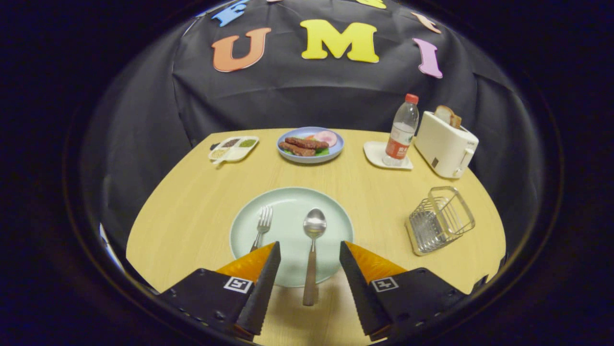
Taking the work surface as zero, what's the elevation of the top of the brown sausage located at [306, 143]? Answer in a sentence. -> Its top is 3.8 centimeters up.
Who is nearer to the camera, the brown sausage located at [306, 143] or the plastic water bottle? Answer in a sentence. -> The plastic water bottle is the nearer one.
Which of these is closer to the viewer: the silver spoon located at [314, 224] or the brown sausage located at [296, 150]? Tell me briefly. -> Going with the silver spoon.
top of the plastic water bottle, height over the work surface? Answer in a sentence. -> Its top is 22.1 centimeters up.
